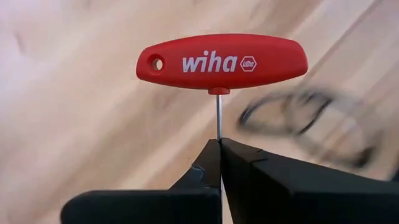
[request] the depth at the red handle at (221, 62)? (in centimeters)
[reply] 9.0 centimeters.
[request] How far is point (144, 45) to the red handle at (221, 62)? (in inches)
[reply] 6.6 inches.
